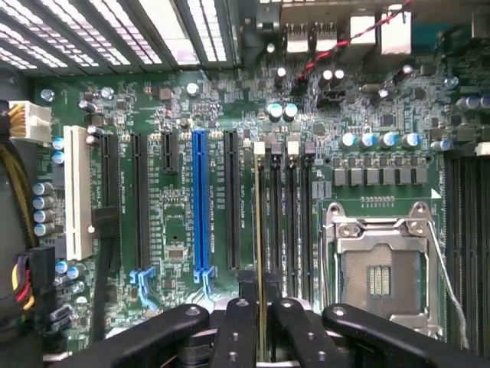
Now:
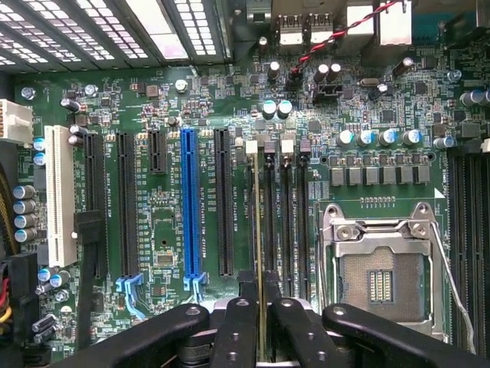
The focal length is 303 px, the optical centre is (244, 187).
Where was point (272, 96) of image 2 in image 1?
[278, 100]
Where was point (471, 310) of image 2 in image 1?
[464, 304]
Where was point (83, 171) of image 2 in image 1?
[99, 169]
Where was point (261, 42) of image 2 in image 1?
[269, 49]
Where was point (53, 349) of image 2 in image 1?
[69, 338]
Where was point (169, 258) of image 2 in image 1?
[179, 253]
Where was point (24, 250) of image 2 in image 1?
[42, 243]
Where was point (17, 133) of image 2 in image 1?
[38, 133]
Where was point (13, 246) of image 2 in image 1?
[32, 240]
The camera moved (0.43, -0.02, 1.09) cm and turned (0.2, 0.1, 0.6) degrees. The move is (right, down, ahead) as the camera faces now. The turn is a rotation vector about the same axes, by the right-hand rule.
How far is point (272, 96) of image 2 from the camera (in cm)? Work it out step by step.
Match in image 1: (278, 100)
Lens distortion: small
Without the rotation = (278, 100) rotated by (-0.2, -0.1, -0.6) degrees = (277, 101)
Parallax in x = 277 - 272 = 5 px, too small to triangulate
Depth ≈ 19.1 cm
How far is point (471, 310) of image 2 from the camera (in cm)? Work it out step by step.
Match in image 1: (464, 304)
Lens distortion: small
Without the rotation = (464, 304) rotated by (-0.2, -0.1, -0.6) degrees = (465, 303)
Parallax in y = 303 - 310 = -7 px, too small to triangulate
Depth ≈ 18.4 cm
